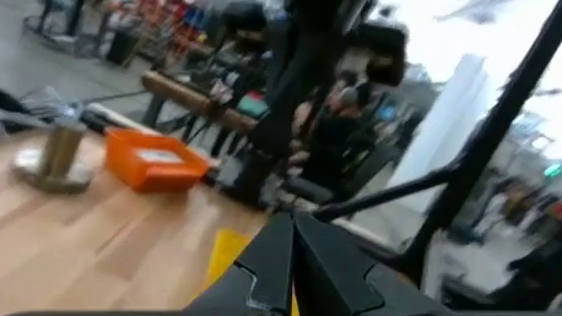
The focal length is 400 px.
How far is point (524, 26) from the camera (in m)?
3.985
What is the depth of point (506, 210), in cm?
420.2
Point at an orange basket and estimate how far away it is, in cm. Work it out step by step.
Position in the image: (150, 159)
Endpoints: (105, 155), (206, 173)
Size in the image = √((206 - 105)² + (173 - 155)²) = 103 px
True size ≈ 16.9 cm
Distance = focal length × true size / size in the image = 400 × 16.9 / 103 = 65.6 cm
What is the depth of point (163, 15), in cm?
475.0
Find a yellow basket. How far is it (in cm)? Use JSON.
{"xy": [231, 243], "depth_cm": 49.1}
